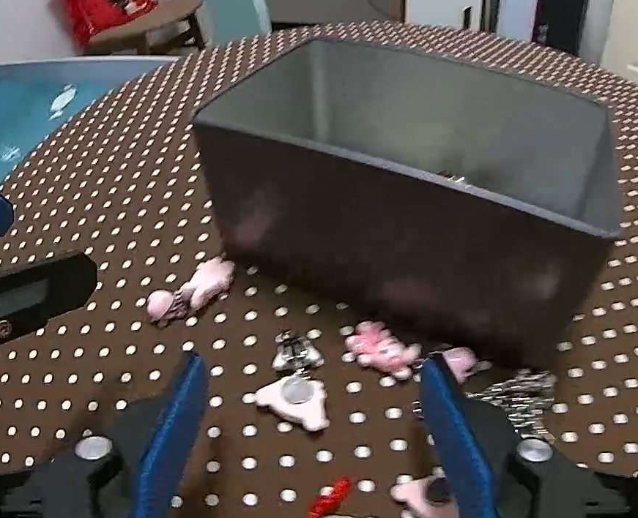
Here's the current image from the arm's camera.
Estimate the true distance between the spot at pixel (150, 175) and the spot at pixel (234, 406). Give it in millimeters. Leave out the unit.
151
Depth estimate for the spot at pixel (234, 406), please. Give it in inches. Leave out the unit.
5.7
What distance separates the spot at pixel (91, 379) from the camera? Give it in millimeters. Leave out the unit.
152
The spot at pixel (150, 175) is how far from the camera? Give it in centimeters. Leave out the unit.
24.1
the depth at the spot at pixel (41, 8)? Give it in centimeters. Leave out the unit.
129.2
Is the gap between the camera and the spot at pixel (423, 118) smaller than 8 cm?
No.
